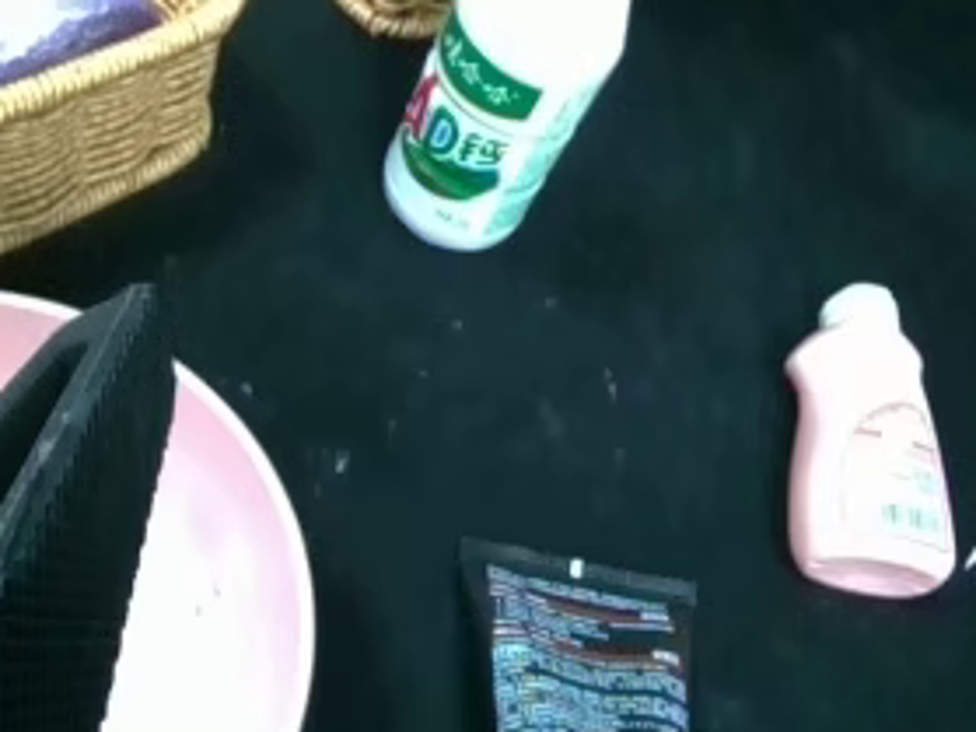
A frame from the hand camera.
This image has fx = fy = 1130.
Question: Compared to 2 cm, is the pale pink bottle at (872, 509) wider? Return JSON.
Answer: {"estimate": true}

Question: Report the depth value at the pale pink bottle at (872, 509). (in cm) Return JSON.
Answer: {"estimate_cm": 36}

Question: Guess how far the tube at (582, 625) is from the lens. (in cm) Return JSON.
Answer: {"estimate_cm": 32}

